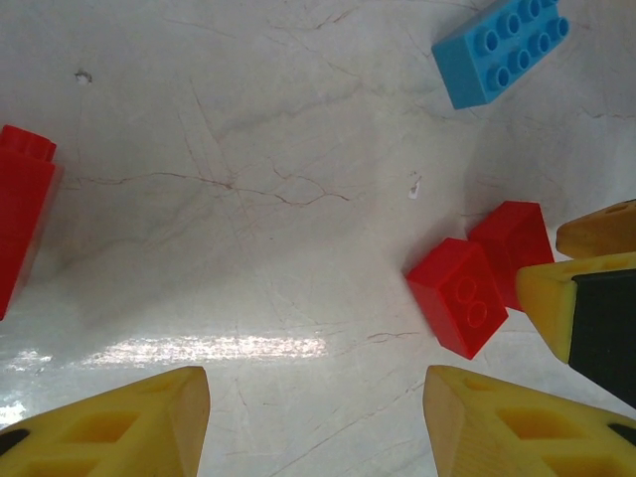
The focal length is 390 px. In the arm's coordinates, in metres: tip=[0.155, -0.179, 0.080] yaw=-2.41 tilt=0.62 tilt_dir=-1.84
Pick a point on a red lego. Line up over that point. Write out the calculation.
Red lego: pixel (453, 288)
Spot straight below the gripper: (227, 313)
Error right in the picture ≈ 0.096 m
Error up in the picture ≈ 0.002 m
Picture right, in the arm's axes = (cos(yaw), sin(yaw)) = (cos(-2.41), sin(-2.41)) = (-0.744, -0.668)
Picture up, in the arm's axes = (-sin(yaw), cos(yaw)) = (0.668, -0.744)
Move = error right × picture right + error up × picture up = 0.096 × (-0.744, -0.668) + 0.002 × (0.668, -0.744) = (-0.070, -0.066) m
Goal = tip + move = (0.155, -0.179) + (-0.070, -0.066) = (0.085, -0.245) m
Distance to move = √((-0.070)² + (-0.066)²) = 0.096 m
Lined up before the move (within 0.02 m)? 0.096 ≥ 0.02, so no
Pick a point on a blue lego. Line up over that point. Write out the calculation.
Blue lego: pixel (500, 44)
Spot straight below the gripper: (227, 313)
Error right in the picture ≈ 0.118 m
Error up in the picture ≈ 0.109 m
Picture right, in the arm's axes = (cos(yaw), sin(yaw)) = (cos(-2.41), sin(-2.41)) = (-0.744, -0.668)
Picture up, in the arm's axes = (-sin(yaw), cos(yaw)) = (0.668, -0.744)
Move = error right × picture right + error up × picture up = 0.118 × (-0.744, -0.668) + 0.109 × (0.668, -0.744) = (-0.015, -0.160) m
Goal = tip + move = (0.155, -0.179) + (-0.015, -0.160) = (0.140, -0.339) m
Distance to move = √((-0.015)² + (-0.160)²) = 0.161 m
Lined up before the move (within 0.02 m)? 0.161 ≥ 0.02, so no
